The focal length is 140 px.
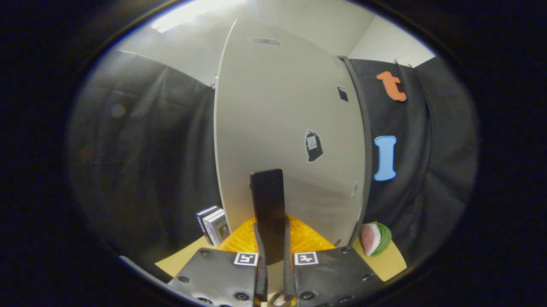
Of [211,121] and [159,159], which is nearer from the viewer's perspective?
[159,159]

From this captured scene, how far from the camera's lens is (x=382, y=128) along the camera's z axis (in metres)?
0.627

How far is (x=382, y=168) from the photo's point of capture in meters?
0.651

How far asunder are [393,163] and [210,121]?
4.369ft

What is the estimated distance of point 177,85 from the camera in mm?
660

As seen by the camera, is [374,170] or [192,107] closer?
[374,170]

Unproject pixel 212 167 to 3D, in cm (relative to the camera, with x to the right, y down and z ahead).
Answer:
(-48.9, 7.2, 98.4)

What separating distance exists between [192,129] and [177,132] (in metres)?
0.122

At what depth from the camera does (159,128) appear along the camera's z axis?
0.603 metres

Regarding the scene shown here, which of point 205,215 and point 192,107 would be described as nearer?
point 205,215

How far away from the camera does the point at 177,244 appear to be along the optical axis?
0.583 m

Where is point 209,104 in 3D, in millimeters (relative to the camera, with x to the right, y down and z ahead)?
(-557, -517, 972)

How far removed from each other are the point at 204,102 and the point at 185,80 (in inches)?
11.32

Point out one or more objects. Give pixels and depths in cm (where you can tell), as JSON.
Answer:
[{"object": "dark handle", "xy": [268, 209]}, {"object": "dark tag-shaped sticker", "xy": [313, 146]}, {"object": "watermelon slice", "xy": [375, 238], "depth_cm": 42.5}, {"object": "shoe cabinet door", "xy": [290, 128]}, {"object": "tabletop", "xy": [184, 258]}]

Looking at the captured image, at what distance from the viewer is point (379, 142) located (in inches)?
25.29

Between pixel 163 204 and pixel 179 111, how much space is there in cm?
70.2

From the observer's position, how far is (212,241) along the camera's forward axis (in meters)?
0.587

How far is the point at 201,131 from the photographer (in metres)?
0.918
